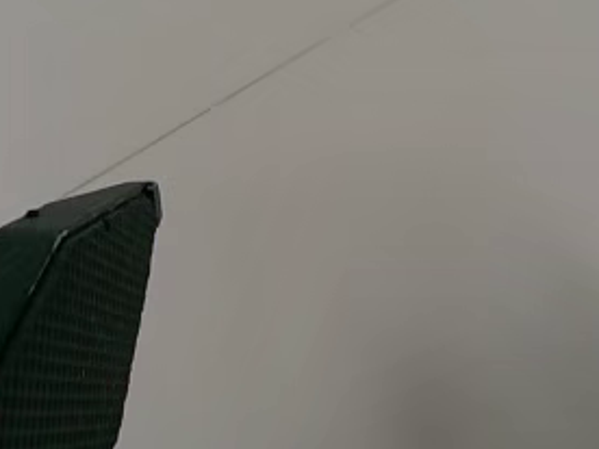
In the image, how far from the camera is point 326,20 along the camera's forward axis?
34.0 cm

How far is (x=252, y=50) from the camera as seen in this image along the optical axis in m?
0.332

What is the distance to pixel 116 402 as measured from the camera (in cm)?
9.0

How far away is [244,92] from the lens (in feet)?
1.058

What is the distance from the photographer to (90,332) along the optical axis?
0.081m

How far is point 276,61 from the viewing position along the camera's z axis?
0.326 m
